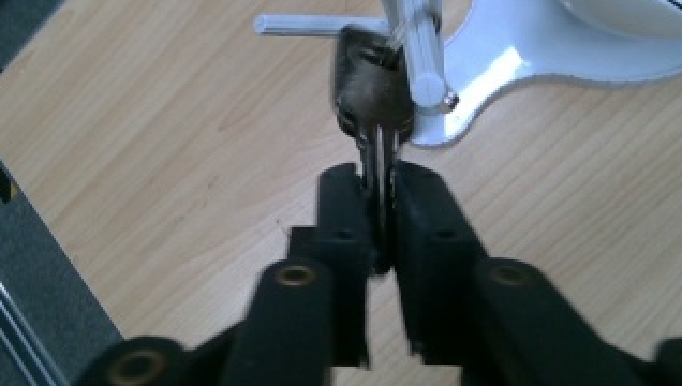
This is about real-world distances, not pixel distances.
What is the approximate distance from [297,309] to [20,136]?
0.41 meters

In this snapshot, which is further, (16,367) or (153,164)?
(16,367)

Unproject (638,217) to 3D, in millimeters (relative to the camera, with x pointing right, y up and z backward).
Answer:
(175, -14, -278)

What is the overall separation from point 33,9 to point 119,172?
1.10 m

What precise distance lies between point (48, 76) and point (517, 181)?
0.37 meters

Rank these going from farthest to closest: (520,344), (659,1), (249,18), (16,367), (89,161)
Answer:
1. (16,367)
2. (89,161)
3. (249,18)
4. (659,1)
5. (520,344)

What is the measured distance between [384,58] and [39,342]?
4.222 ft

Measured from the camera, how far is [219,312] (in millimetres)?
332

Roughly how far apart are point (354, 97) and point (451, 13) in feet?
0.78

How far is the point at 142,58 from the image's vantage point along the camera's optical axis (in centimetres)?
35.5

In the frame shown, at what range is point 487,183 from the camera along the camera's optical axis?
297 millimetres

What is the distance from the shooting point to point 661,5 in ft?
0.67

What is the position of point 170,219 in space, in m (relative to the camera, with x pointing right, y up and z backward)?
(-0.127, -0.020, -0.343)

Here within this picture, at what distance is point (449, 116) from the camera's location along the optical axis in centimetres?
29.1

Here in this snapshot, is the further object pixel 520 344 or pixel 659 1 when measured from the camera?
pixel 659 1

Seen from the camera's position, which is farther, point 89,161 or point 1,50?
point 1,50

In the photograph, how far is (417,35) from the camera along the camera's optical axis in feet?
0.34

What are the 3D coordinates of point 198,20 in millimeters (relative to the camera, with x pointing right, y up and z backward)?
(-109, 132, -346)

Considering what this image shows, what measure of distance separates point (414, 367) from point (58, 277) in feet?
3.50

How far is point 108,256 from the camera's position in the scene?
0.35m

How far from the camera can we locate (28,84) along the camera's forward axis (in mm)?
377

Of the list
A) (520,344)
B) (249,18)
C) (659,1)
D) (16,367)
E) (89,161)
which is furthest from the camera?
(16,367)

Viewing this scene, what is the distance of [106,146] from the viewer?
35.8 cm
